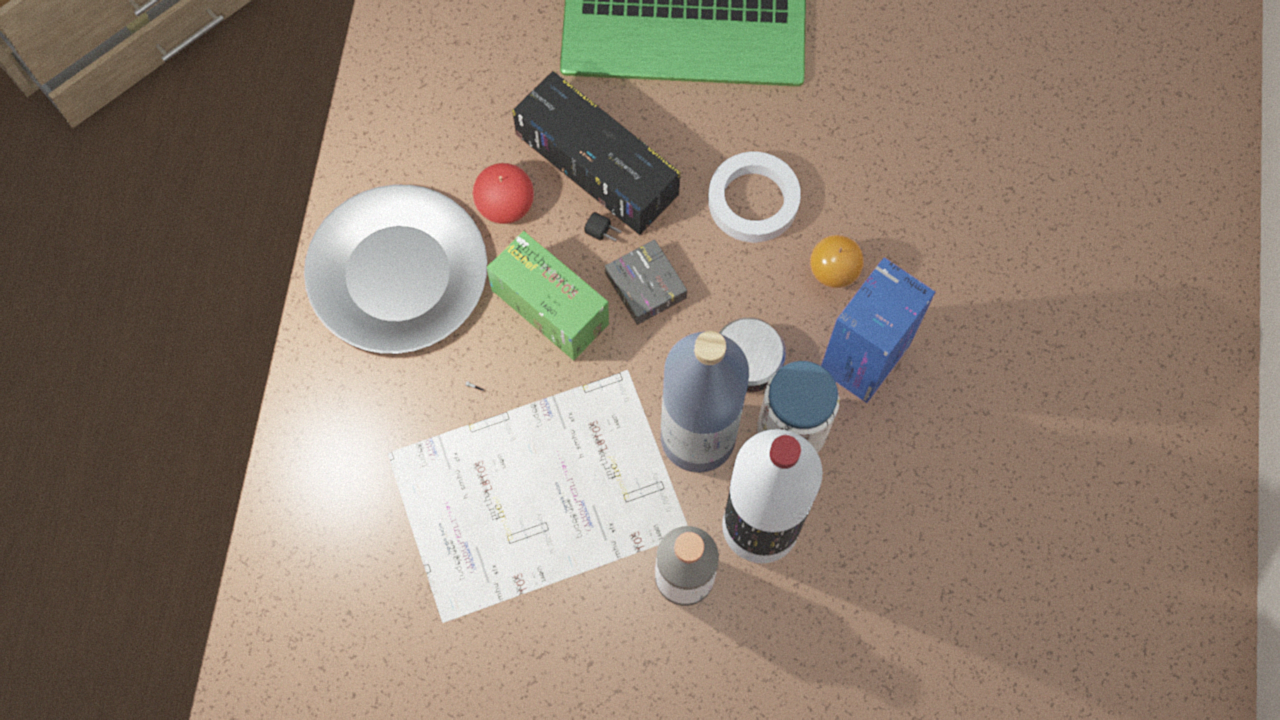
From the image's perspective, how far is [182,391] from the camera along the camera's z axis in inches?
108.03

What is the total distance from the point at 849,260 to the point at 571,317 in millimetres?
335

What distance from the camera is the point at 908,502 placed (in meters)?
1.82

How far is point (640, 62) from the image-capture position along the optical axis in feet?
6.54

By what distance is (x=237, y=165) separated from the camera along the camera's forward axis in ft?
9.48

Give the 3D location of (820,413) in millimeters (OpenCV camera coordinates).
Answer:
(195, 58, 1707)

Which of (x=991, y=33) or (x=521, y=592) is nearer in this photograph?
(x=521, y=592)

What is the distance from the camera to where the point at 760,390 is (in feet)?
6.08

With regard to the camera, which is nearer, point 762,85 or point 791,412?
point 791,412

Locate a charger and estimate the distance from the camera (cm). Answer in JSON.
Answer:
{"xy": [599, 227], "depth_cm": 190.2}

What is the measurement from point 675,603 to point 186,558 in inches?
46.79

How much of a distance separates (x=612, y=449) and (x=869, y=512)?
305mm

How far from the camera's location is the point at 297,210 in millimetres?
2860

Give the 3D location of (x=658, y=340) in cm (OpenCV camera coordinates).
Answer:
(2.2, -2.3, 188.1)

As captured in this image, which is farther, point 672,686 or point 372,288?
point 372,288

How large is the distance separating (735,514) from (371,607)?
17.02 inches

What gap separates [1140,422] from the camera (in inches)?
72.79

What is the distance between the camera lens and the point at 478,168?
6.415 ft
